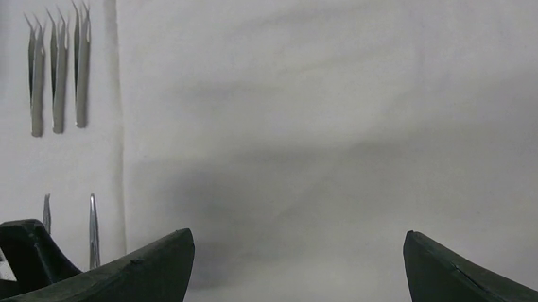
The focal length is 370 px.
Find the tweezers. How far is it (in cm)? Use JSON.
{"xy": [82, 16], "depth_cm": 35.0}
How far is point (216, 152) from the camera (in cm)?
31.3
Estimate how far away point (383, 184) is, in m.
0.276
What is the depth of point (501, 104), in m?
0.253
